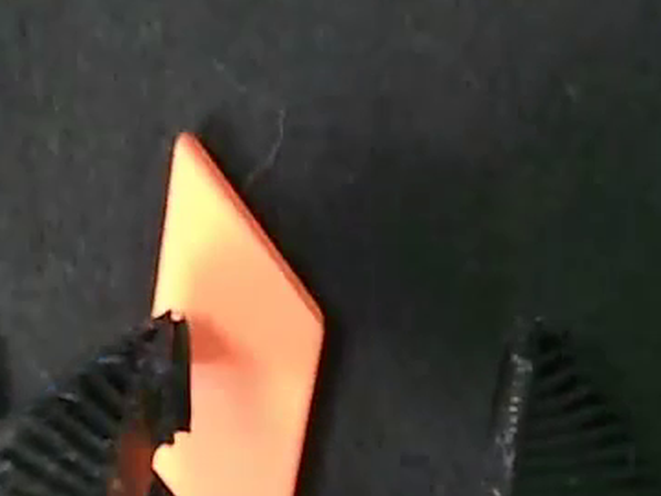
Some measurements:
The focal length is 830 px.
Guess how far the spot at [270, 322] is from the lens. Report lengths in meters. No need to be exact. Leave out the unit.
0.12
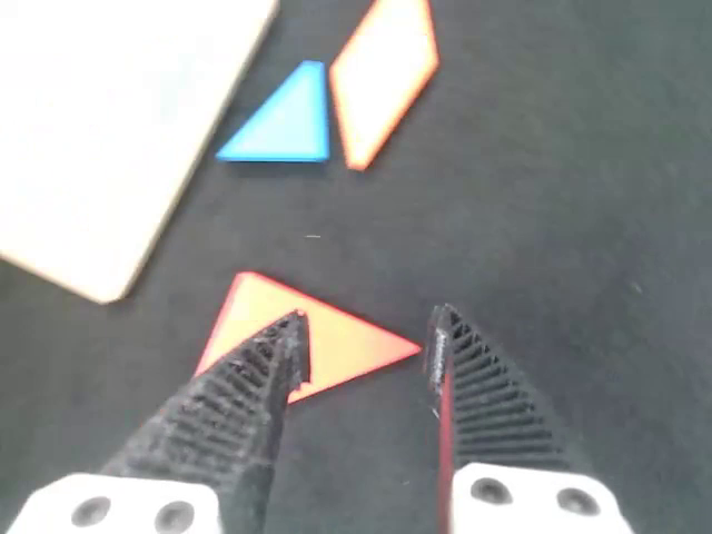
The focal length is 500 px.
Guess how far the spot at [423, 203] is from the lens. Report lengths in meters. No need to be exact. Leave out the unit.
0.19
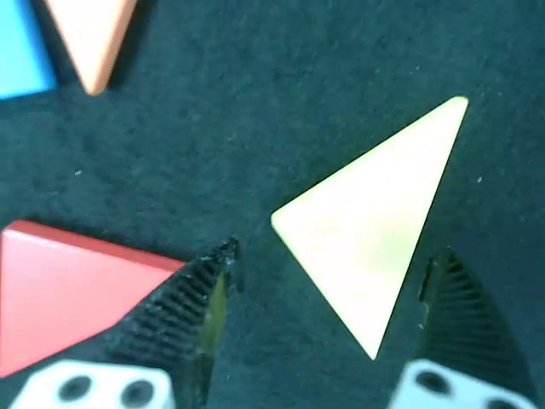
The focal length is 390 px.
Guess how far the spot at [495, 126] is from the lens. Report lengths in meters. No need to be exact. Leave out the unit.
0.12
